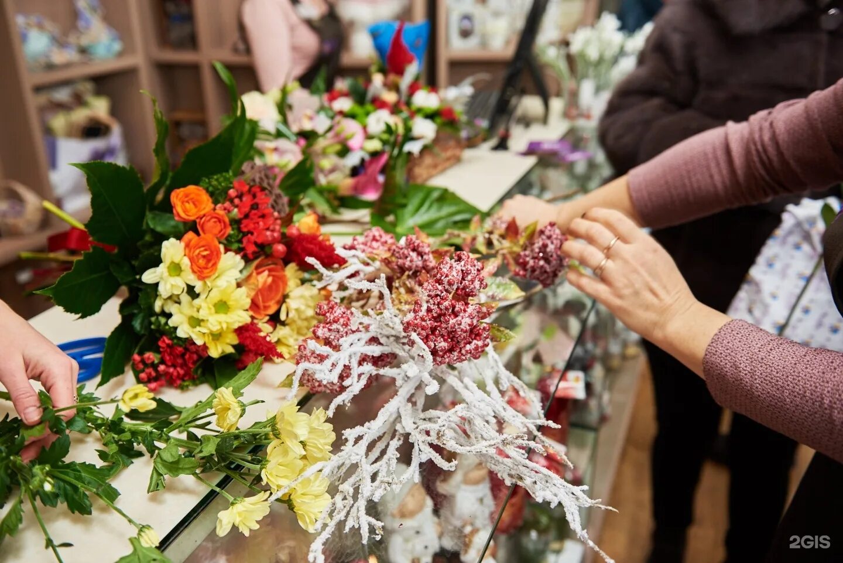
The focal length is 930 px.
What would you say the width of the red flower cluster seen at (452,312) is?
A: 12.0 centimeters B: 7.9 centimeters C: 5.2 centimeters
B
How long is the red flower cluster seen at (452,312) please?
A: 6.5 centimeters B: 3.6 centimeters C: 11.6 centimeters
C
Any idea how wide the floral arrangement on table seen at (197,262) is?
A: 17.9 centimeters B: 10.5 centimeters C: 30.6 centimeters D: 6.2 centimeters
C
Camera-to-floral arrangement on table seen at (197,262) range?
A: 68.2 centimeters B: 105.8 centimeters C: 164.0 centimeters D: 254.4 centimeters
B
Can you tell how far the red flower cluster seen at (452,312) is from the camera?
A: 45.5 centimeters B: 96.4 centimeters
B
